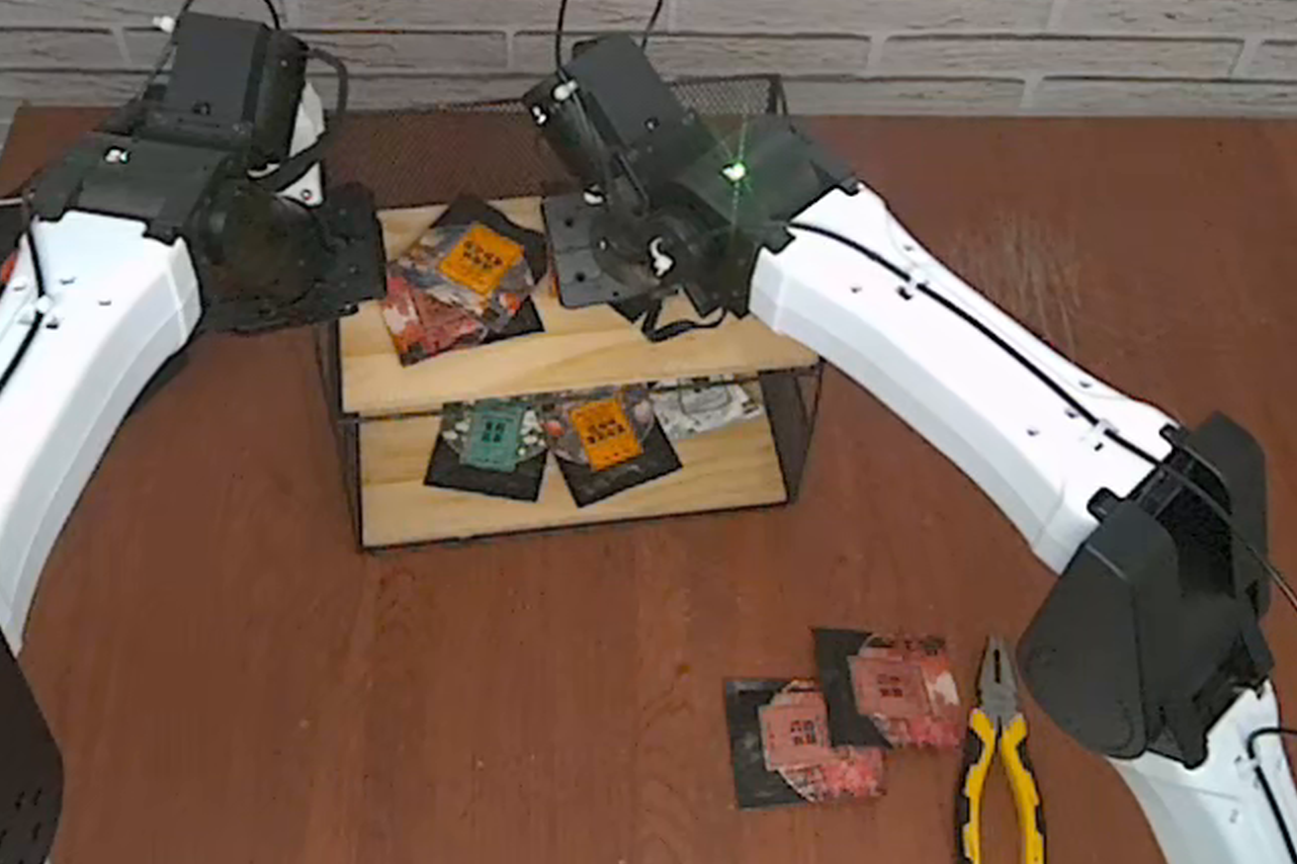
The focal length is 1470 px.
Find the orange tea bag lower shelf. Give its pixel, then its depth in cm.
(606, 442), 100.3 cm
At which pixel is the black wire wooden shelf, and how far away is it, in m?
(470, 401), 0.863 m
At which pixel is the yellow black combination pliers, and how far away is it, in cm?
(988, 745), 88.1 cm
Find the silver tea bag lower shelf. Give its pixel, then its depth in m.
(693, 405), 1.026 m
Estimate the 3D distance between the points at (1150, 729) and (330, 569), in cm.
55.6
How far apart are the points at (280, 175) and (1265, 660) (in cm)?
50.6
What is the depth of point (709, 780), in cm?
88.5
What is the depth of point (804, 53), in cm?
122.1
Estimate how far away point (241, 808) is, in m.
0.868
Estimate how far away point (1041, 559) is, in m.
0.590
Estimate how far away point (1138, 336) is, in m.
1.093
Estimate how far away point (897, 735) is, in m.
0.894
